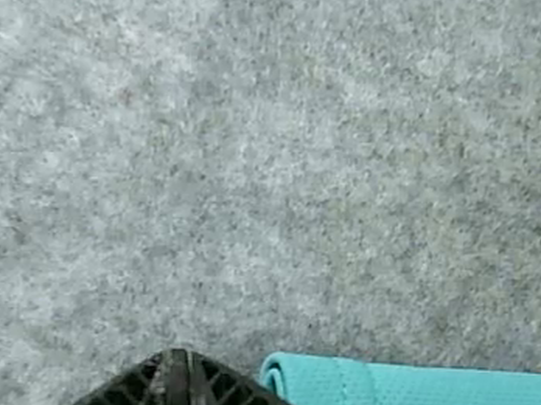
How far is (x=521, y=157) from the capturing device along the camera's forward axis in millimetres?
172

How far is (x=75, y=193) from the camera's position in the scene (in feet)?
0.489

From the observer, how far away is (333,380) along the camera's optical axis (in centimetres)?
13.2

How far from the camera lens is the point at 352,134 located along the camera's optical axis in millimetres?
164

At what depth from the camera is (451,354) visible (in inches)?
6.30

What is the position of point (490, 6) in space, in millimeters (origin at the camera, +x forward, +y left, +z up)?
(178, -52, 46)

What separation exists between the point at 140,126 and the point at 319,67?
43 mm

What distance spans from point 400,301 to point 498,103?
2.09 inches

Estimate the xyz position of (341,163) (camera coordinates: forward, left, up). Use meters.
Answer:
(0.163, -0.016, 0.009)

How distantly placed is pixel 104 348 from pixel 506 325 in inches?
3.55

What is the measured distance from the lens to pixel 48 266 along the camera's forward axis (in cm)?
14.5

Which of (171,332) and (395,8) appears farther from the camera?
(395,8)

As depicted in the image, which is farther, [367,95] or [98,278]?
[367,95]

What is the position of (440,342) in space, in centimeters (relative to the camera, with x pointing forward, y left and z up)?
(16.0, -3.8, -3.1)

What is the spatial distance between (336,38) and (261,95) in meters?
0.023

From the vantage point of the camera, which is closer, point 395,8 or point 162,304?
point 162,304

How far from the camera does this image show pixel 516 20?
178 millimetres

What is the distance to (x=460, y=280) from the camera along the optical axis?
0.164 meters

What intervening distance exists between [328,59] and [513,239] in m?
0.059

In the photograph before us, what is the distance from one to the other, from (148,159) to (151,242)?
0.060 ft

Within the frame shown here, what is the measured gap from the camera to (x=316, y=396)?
130mm
